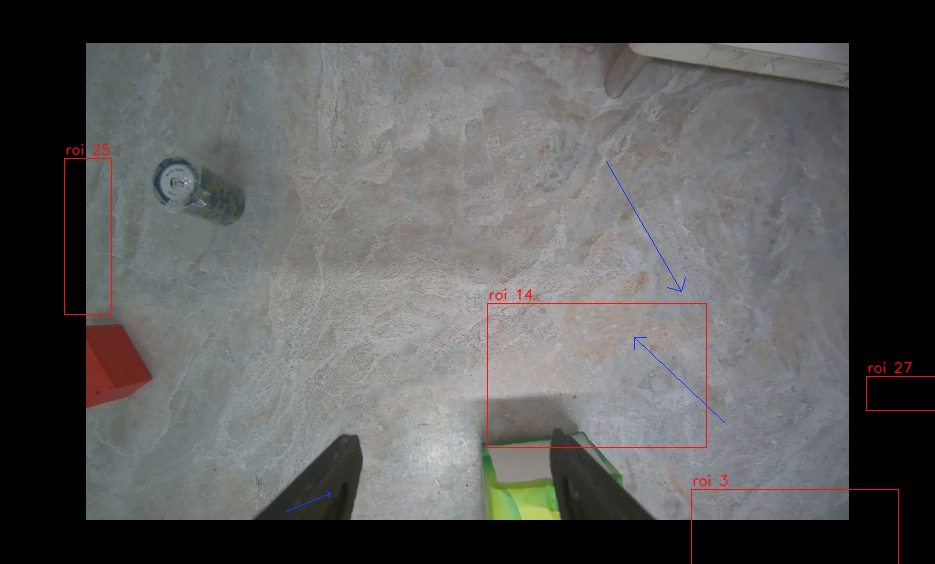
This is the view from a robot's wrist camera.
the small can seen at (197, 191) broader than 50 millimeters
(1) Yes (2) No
(2) No
